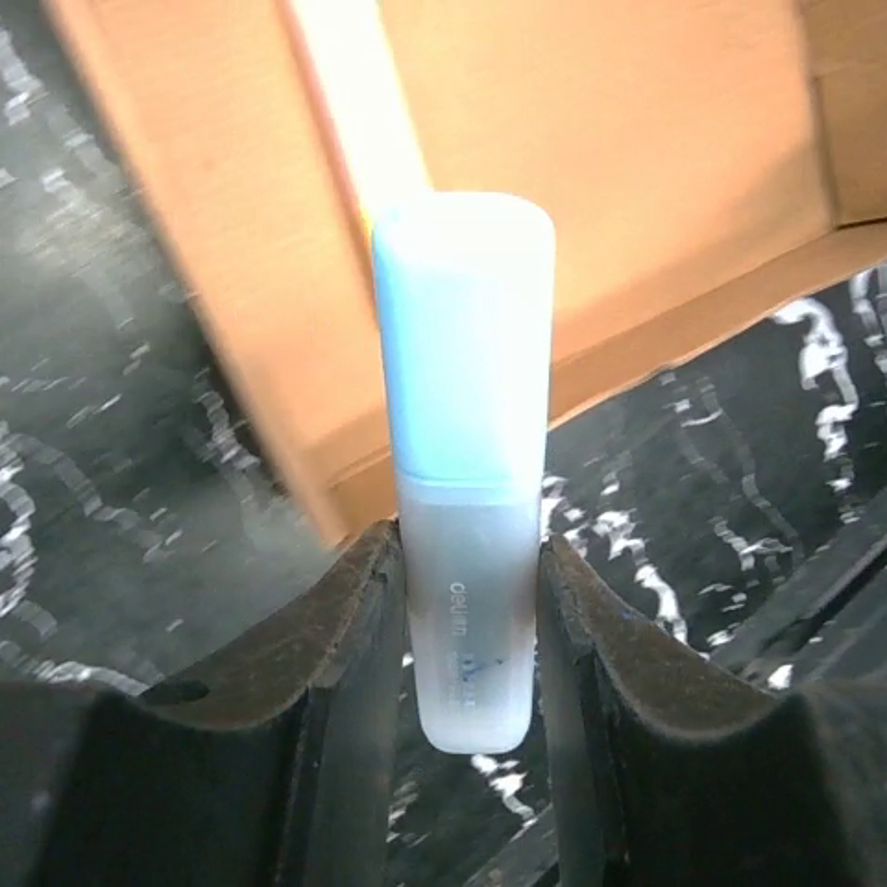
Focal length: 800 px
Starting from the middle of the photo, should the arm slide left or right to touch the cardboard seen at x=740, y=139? right
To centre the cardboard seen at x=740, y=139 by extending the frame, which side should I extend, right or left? right
